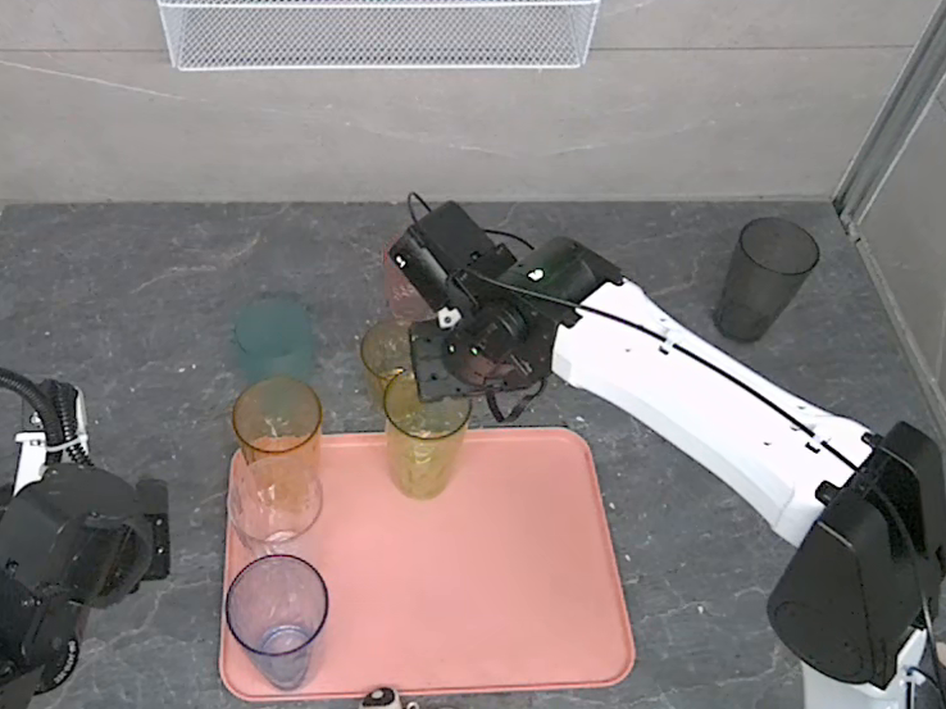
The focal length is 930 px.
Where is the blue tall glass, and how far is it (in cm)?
(280, 612), 79.5 cm
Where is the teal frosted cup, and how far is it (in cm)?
(262, 330), 97.7 cm
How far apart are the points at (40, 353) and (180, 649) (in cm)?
40.0
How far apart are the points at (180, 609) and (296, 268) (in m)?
0.441
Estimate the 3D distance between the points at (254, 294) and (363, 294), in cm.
13.4
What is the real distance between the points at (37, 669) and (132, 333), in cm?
64.7
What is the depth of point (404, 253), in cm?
68.9
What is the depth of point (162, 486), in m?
0.643
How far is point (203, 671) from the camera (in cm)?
85.4
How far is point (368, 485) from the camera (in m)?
0.967
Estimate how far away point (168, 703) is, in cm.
83.7
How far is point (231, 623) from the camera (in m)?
0.742
